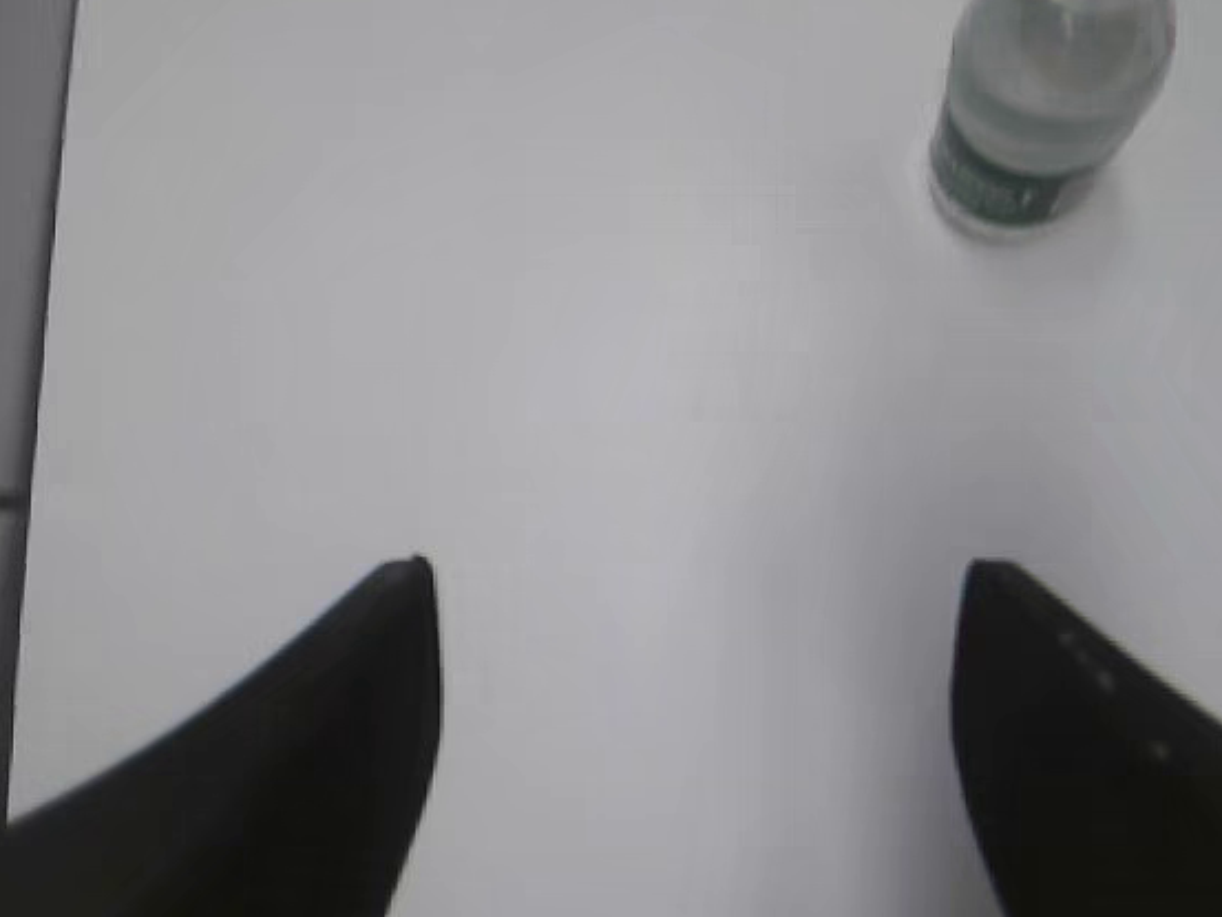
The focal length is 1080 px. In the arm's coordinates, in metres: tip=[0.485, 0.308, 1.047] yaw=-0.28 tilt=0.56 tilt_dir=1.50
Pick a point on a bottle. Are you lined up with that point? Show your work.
Bottle: pixel (1061, 45)
Spot straight below the gripper: (778, 588)
Error right in the image ≈ 0.078 m
Error up in the image ≈ 0.141 m
Image right, in the arm's axes = (cos(yaw), sin(yaw)) = (cos(-0.28), sin(-0.28)) = (0.961, -0.276)
Image up, in the arm's axes = (-sin(yaw), cos(yaw)) = (0.276, 0.961)
Move = error right × image right + error up × image up = 0.078 × (0.961, -0.276) + 0.141 × (0.276, 0.961) = (0.114, 0.114) m
New position = tip + move = (0.485, 0.308) + (0.114, 0.114) = (0.599, 0.422) m
Distance to move = √(0.114² + 0.114²) = 0.161 m
Lined up (within 0.02 m)? 0.161 ≥ 0.02, so no
